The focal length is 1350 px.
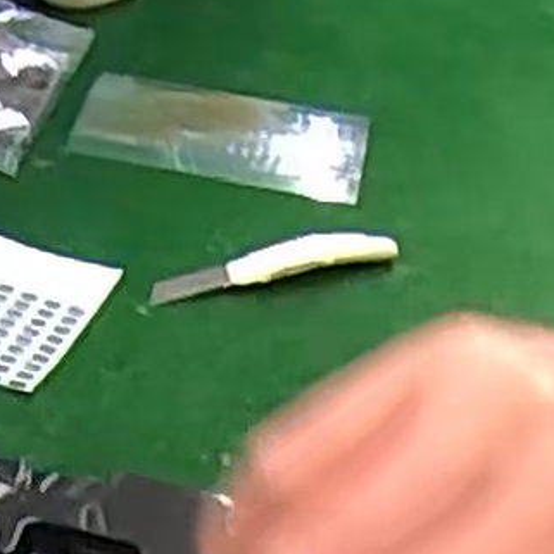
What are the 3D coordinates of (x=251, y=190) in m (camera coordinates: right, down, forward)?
(-0.010, -0.031, 0.491)

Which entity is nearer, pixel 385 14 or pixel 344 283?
pixel 344 283

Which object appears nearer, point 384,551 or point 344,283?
point 384,551

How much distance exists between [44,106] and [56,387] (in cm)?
14.8

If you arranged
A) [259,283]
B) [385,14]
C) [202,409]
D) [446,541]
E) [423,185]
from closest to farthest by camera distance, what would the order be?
[446,541], [202,409], [259,283], [423,185], [385,14]

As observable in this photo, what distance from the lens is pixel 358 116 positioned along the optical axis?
0.543m

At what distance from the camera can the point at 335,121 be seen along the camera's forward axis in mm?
541

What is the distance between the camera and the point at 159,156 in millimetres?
503

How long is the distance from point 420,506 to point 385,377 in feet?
0.089

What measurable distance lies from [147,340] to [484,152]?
17.8 centimetres

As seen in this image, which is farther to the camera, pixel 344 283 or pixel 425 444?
pixel 344 283

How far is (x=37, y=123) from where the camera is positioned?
0.499 m

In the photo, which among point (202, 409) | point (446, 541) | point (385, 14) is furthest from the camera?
point (385, 14)

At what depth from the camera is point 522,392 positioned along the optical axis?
21.5 centimetres

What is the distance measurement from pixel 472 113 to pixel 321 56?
6.5cm

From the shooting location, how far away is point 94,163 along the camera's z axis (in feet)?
1.627

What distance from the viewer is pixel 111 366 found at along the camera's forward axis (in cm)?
41.4

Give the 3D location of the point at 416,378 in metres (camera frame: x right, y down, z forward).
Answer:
(0.023, 0.017, 0.225)

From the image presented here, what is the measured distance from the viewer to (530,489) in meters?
0.203

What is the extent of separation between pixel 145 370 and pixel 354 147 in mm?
149

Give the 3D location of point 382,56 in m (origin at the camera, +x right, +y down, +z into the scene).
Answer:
(0.043, -0.091, 0.579)

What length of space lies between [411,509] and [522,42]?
42.5cm

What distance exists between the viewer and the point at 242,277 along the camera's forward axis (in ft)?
1.474
